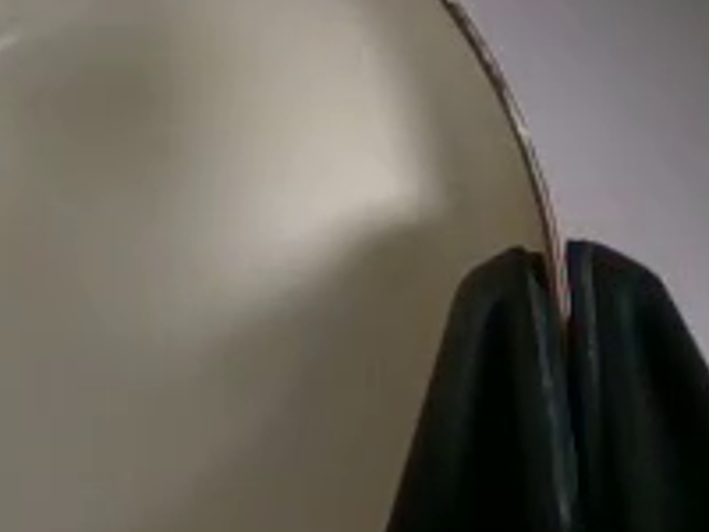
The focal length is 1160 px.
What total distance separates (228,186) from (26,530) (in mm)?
57

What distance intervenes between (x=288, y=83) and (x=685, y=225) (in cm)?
6.1

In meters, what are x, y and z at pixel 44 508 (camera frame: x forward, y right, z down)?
(0.168, -0.043, 0.035)

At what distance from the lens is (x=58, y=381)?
0.170m

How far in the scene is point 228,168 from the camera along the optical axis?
0.537 feet

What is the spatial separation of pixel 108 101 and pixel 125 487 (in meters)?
0.055

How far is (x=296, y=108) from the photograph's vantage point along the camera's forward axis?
15.8 cm

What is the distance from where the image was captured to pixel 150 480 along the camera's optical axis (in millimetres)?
165

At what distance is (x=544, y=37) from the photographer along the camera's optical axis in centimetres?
18.0

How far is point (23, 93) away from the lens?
174 mm

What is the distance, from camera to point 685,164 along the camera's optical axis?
170 millimetres

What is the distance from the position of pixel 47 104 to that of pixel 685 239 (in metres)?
0.095

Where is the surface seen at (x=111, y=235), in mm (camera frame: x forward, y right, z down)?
(170, -34, -4)

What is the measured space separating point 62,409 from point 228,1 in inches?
2.45

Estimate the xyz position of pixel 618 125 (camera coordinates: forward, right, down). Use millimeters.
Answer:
(174, 41, -21)

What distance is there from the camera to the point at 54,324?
171mm

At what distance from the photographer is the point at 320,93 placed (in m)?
0.156
